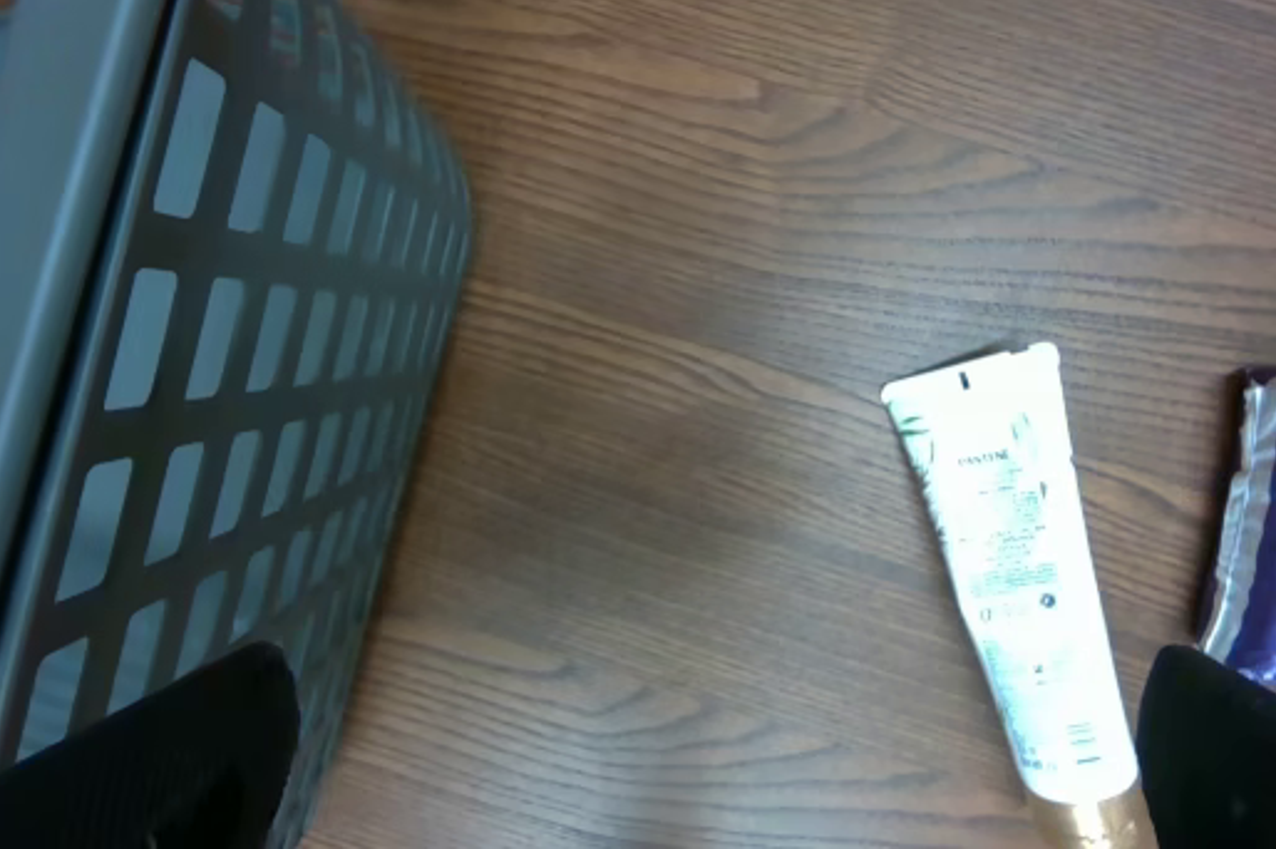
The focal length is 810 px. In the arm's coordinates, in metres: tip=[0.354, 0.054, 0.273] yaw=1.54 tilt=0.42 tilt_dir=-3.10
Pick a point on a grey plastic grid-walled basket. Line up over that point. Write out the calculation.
Grey plastic grid-walled basket: at (256, 336)
Spot straight below the gripper: (718, 454)
Gap right in the picture ≈ -0.104 m
Gap up in the picture ≈ 0.044 m
Picture right, in the arm's axes = (cos(yaw), sin(yaw)) = (cos(1.54), sin(1.54)) = (0.031, 1.000)
Picture up, in the arm's axes = (-sin(yaw), cos(yaw)) = (-1.000, 0.031)
Move = gap right * picture right + gap up * picture up = -0.104 * (0.031, 1.000) + 0.044 * (-1.000, 0.031) = (-0.047, -0.103) m
Goal = tip + move = (0.354, 0.054) + (-0.047, -0.103) = (0.307, -0.049) m
Distance to move = sqrt((-0.047)^2 + (-0.103)^2) = 0.113 m
Lined up before moving (within 0.02 m)? 0.113 >= 0.02, so no
